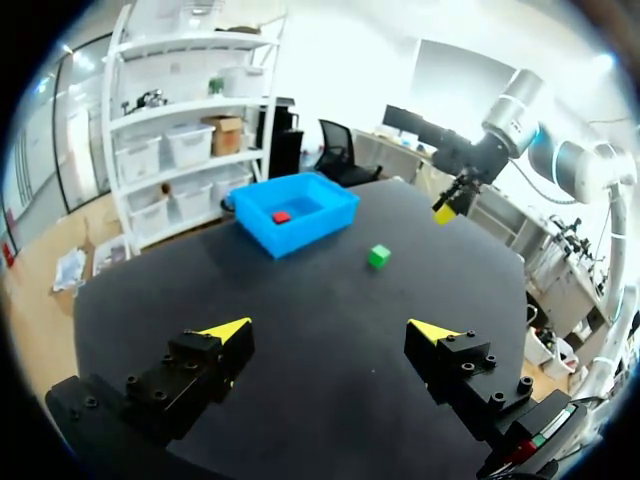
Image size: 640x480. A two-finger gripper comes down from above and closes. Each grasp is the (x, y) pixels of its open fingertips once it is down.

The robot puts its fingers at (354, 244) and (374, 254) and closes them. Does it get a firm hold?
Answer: No

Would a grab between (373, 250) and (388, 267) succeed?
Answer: Yes

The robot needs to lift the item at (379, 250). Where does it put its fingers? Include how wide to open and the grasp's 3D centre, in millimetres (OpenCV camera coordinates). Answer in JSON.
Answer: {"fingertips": [[367, 252], [388, 267]], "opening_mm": 52, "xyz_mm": [96, 30, 410]}

